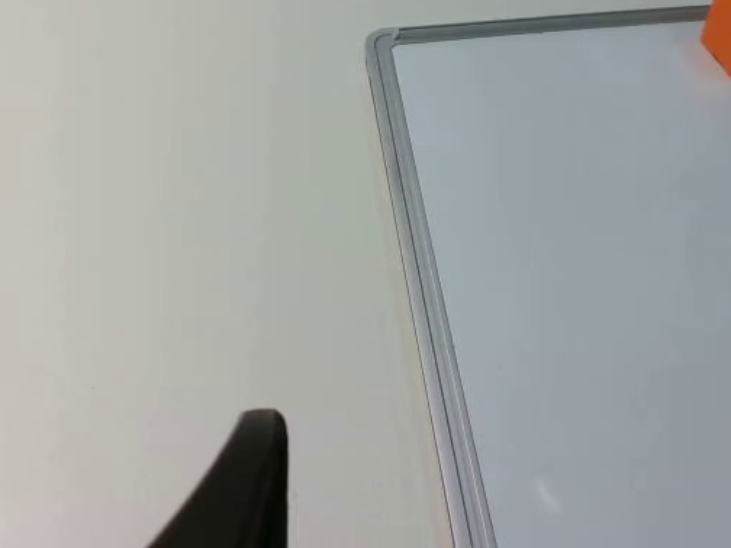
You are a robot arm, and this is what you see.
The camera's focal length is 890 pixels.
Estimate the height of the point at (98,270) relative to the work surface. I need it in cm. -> about 0.0 cm
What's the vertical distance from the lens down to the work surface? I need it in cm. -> about 37.9 cm
